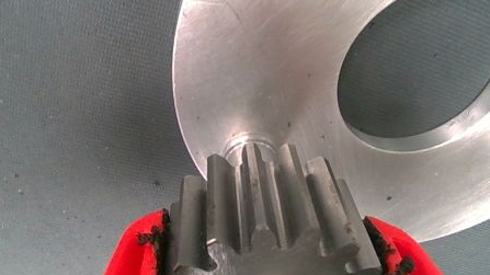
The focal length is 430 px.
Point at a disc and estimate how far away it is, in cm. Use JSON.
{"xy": [306, 12], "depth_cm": 10.3}
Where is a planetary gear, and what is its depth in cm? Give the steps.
Location: (268, 260)
Edge pixels: (167, 271), (368, 234)
Size in pixels = sqrt((368 - 167)**2 + (271 - 234)**2) = 204 px
Physical size ~ 3.8 cm
Depth = focal length * physical size / size in pixels = 430 * 3.8 / 204 = 8.0 cm
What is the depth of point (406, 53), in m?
0.117
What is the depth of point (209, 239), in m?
0.073
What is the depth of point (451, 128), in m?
0.131
